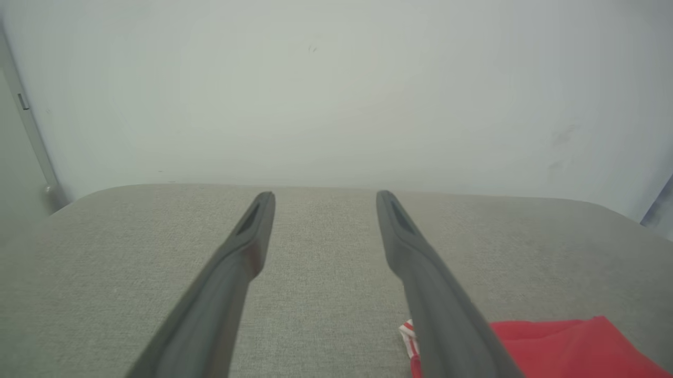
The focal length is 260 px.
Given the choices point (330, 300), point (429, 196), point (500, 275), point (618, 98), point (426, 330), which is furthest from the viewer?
point (618, 98)

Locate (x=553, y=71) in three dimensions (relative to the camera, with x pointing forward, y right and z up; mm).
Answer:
(644, 559, 272)

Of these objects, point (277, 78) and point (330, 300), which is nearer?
point (330, 300)

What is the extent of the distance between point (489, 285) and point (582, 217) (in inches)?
14.03

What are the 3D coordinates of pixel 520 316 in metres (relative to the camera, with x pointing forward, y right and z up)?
(0.257, 0.191, -0.145)

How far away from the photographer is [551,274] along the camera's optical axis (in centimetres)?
31.7

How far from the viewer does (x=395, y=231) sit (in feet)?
0.272

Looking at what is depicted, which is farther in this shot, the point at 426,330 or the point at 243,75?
the point at 243,75

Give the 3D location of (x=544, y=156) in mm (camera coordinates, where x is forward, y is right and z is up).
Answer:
(744, 614, 60)

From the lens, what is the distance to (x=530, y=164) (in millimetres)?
750

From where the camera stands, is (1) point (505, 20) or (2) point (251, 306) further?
(1) point (505, 20)

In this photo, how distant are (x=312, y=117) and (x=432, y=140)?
1.060ft

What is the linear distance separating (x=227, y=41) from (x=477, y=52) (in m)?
0.578

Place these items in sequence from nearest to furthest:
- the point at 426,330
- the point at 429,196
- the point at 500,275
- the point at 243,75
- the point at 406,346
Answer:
1. the point at 426,330
2. the point at 406,346
3. the point at 500,275
4. the point at 429,196
5. the point at 243,75

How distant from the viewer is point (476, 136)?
69.8 centimetres

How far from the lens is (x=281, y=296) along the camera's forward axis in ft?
0.845

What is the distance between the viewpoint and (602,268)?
13.28 inches

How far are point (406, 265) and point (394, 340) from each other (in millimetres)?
196

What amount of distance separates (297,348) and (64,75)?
2.529 ft

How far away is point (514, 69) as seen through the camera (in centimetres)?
63.4

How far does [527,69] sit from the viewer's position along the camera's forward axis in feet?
2.088

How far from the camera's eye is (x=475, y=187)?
76.2 centimetres

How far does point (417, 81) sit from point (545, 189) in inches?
22.05
